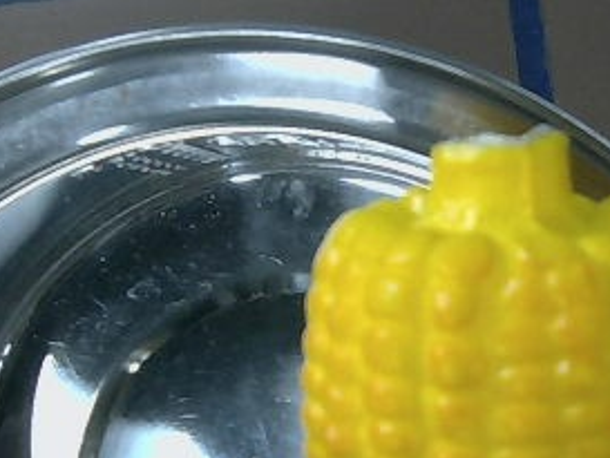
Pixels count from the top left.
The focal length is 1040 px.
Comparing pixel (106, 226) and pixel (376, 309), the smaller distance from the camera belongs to pixel (376, 309).
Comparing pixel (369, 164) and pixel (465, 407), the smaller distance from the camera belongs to pixel (465, 407).
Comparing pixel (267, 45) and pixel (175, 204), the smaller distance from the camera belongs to pixel (267, 45).
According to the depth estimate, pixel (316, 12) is 33.8 cm from the camera.
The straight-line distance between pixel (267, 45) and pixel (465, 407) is 11.6 cm.
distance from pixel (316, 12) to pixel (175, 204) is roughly 10.5 cm
